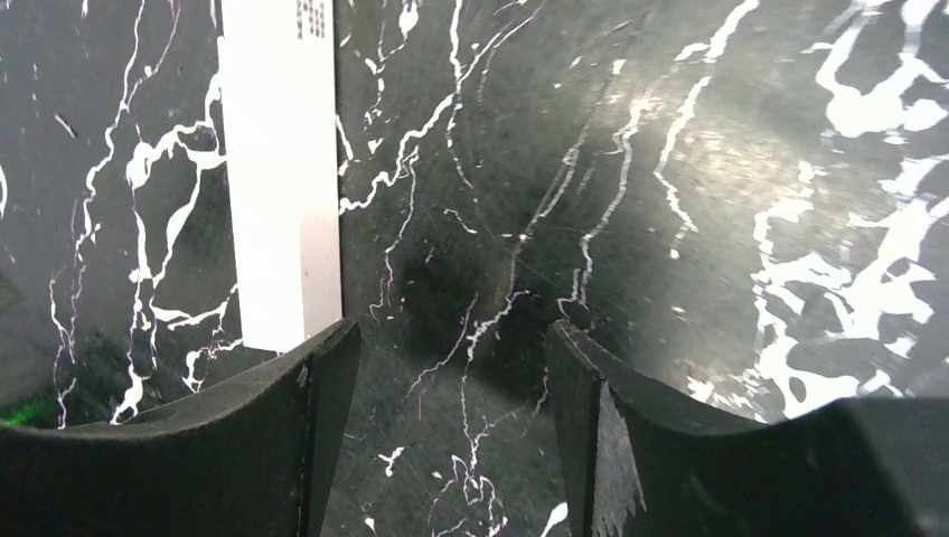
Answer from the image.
Robot self-check: advance 9.6 centimeters in gripper direction; still short of the white strip located at <278, 92>? Write 1 for yes and 0 for no.
0
teleop check: sideways distance from claw to the white strip located at <278, 92>?
Left: 5.2 centimeters
